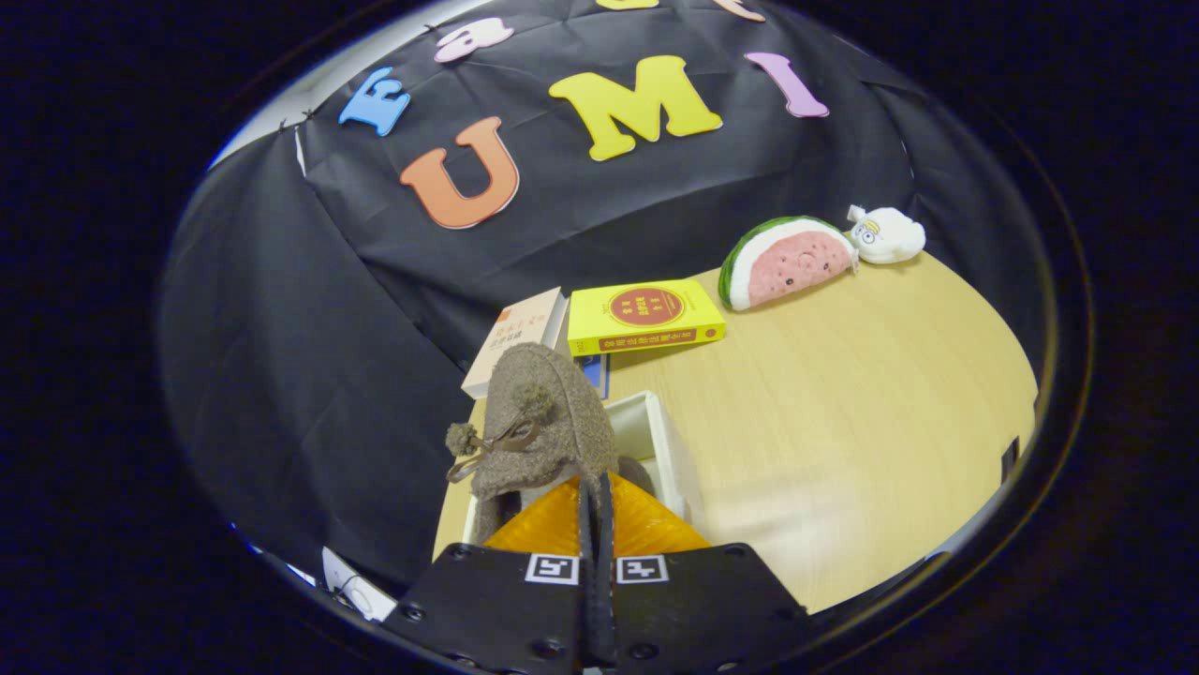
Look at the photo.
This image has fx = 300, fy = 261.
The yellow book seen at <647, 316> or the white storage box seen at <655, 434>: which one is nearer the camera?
The white storage box
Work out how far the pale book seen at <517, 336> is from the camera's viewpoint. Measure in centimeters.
About 58.3 centimeters
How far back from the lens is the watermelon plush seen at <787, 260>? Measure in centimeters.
About 45.6 centimeters
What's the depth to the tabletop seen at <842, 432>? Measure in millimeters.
About 276 millimeters
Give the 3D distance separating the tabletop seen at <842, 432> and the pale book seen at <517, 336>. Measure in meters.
About 0.585 meters
